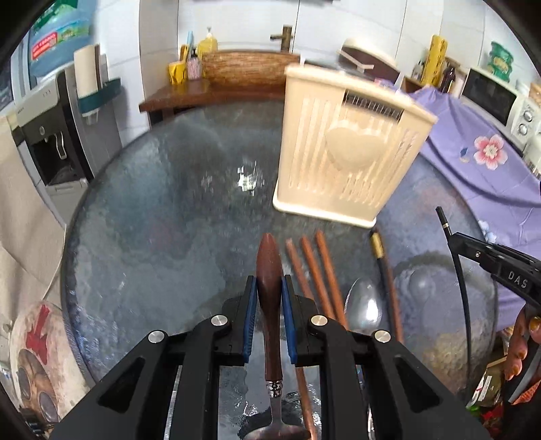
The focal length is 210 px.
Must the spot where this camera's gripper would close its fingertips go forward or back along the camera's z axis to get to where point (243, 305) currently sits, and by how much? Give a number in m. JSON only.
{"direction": "back", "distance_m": 0.038}

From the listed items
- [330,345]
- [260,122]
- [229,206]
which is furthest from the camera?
[260,122]

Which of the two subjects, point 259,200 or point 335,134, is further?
point 259,200

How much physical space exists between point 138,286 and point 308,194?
0.20 meters

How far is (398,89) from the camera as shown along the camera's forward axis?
571 millimetres

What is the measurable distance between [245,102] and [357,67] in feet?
1.64

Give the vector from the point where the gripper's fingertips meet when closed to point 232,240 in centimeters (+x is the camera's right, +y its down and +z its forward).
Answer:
(-4.0, -2.2, 8.5)

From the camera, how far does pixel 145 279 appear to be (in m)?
0.17

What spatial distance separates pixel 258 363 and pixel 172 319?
3.26 inches

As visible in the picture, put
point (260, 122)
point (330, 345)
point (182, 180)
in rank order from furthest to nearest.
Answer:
point (260, 122) > point (182, 180) > point (330, 345)

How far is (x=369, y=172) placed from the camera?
18.4 cm

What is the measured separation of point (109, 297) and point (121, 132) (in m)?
0.84

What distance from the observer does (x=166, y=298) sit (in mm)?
167

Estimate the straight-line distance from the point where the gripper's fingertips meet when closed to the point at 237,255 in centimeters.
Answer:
8.2

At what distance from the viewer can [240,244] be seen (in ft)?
0.70

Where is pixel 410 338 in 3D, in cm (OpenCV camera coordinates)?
(14.5, 11.5, 15.5)

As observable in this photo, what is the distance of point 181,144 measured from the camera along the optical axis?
1.101ft

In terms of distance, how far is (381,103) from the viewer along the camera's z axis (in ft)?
0.41

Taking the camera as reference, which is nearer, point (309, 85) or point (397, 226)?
point (309, 85)

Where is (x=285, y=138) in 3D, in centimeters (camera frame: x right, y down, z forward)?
(1.4, -8.1, 17.5)

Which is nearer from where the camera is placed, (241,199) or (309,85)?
(309,85)

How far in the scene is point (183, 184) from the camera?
0.27m

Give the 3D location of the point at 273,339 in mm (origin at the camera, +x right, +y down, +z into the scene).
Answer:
(2, 67, 111)

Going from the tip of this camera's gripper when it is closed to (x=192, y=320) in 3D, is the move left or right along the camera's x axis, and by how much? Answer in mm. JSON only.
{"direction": "left", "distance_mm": 67}

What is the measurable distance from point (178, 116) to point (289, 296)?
0.52 meters

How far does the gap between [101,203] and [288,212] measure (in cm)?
27.3

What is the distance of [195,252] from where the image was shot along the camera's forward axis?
20.2 cm
